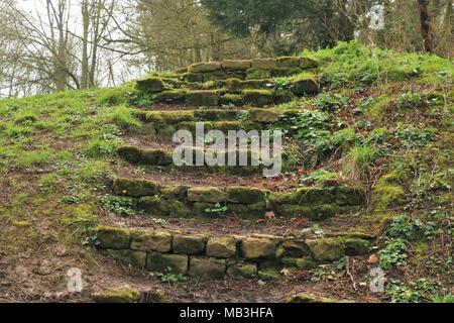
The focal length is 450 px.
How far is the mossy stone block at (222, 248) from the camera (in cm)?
418.8
